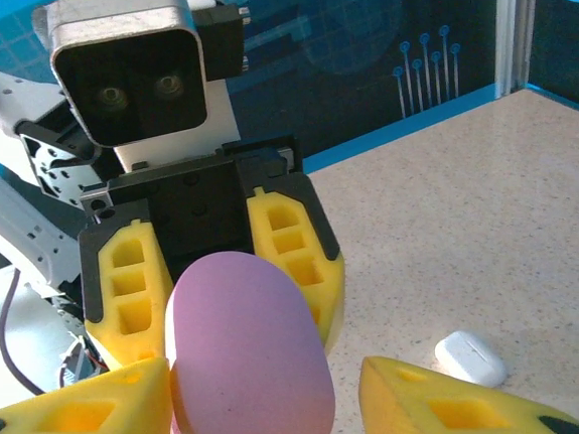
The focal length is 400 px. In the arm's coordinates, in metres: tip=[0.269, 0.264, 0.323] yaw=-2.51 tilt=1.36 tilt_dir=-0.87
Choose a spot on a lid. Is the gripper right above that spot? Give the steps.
Lid: at (246, 358)
Where the gripper would land: (268, 377)
Offset right in the picture ≈ -0.003 m
Offset up in the picture ≈ 0.001 m
Picture right, in the arm's axes = (cos(yaw), sin(yaw)) = (cos(-2.51), sin(-2.51)) = (-0.807, -0.590)
Picture up, in the arm's axes = (-sin(yaw), cos(yaw)) = (0.590, -0.807)
Move = offset right × picture right + offset up × picture up = -0.003 × (-0.807, -0.590) + 0.001 × (0.590, -0.807) = (0.003, 0.001) m
Goal = tip + move = (0.269, 0.264) + (0.003, 0.001) = (0.272, 0.265) m
Distance to move = √(0.003² + 0.001²) = 0.003 m
Lined up (within 0.02 m)? 0.003 < 0.02, so yes
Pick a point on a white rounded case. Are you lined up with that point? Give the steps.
White rounded case: at (472, 358)
Where the gripper would land: (268, 377)
Offset right in the picture ≈ 0.112 m
Offset up in the picture ≈ 0.161 m
Picture right, in the arm's axes = (cos(yaw), sin(yaw)) = (cos(-2.51), sin(-2.51)) = (-0.807, -0.590)
Picture up, in the arm's axes = (-sin(yaw), cos(yaw)) = (0.590, -0.807)
Move = offset right × picture right + offset up × picture up = 0.112 × (-0.807, -0.590) + 0.161 × (0.590, -0.807) = (0.005, -0.196) m
Goal = tip + move = (0.269, 0.264) + (0.005, -0.196) = (0.274, 0.068) m
Distance to move = √(0.005² + (-0.196)²) = 0.196 m
Lined up (within 0.02 m)? 0.196 ≥ 0.02, so no
